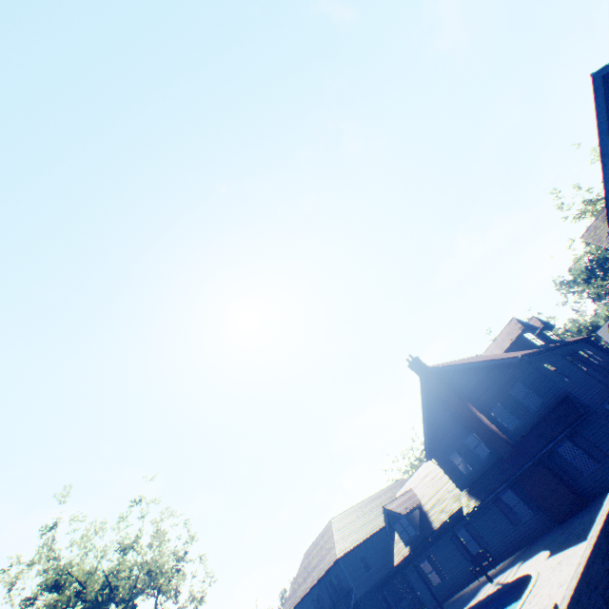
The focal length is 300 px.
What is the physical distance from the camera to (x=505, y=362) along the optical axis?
19.3m

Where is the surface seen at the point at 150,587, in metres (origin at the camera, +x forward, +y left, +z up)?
(33.75, 17.03, -31.38)

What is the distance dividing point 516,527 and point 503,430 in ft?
19.4

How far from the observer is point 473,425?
20641 mm

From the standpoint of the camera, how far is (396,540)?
27.6m

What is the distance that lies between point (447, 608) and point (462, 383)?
14625 mm

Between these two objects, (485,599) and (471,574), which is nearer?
(485,599)

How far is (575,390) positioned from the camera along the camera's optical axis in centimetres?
1809

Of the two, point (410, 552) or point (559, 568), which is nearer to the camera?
point (559, 568)

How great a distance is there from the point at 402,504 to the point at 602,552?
821 inches

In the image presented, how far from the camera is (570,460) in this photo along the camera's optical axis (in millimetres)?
17141

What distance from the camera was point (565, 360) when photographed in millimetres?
22422

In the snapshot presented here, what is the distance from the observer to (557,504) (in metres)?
17.1

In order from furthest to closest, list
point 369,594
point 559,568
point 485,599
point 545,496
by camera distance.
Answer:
point 369,594
point 545,496
point 485,599
point 559,568

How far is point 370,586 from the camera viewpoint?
30609 millimetres

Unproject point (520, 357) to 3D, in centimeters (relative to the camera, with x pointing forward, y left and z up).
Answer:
(1856, -1320, -322)

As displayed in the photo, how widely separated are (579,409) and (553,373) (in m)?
3.54

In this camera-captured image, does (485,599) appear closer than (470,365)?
Yes

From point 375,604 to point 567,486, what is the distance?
2402 cm

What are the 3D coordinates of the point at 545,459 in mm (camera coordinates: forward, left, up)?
(18000, -14259, -9141)

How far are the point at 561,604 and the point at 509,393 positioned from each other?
47.6 feet

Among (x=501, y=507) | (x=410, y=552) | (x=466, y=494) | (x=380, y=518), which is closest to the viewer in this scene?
(x=501, y=507)

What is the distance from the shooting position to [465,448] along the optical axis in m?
21.6
